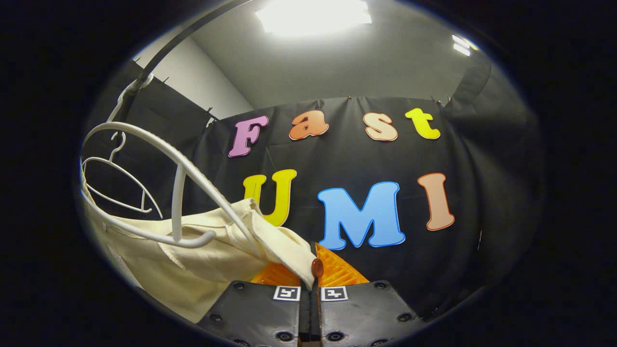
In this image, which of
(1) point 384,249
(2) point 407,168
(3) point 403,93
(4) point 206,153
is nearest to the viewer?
(1) point 384,249

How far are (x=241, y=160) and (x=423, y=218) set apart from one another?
94.6 centimetres

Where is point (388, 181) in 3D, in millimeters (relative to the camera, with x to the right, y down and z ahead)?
(324, 21, 583)

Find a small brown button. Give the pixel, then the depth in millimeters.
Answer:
(316,266), 91 millimeters

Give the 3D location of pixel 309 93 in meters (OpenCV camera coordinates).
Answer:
(-0.008, -1.258, 1.794)

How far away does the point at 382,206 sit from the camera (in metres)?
0.55

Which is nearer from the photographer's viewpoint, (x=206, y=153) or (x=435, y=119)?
(x=435, y=119)

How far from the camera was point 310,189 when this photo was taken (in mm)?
653

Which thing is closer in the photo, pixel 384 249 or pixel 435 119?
pixel 384 249

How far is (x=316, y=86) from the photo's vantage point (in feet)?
5.40

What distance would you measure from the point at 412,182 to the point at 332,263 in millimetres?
619

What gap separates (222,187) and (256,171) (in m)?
0.23

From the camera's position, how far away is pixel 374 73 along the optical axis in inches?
51.41

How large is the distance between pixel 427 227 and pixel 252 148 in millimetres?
960

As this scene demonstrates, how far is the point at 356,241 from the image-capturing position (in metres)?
0.53

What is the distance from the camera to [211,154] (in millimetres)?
860

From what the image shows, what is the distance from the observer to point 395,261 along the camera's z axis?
457 millimetres

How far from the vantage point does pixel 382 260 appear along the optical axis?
476 mm
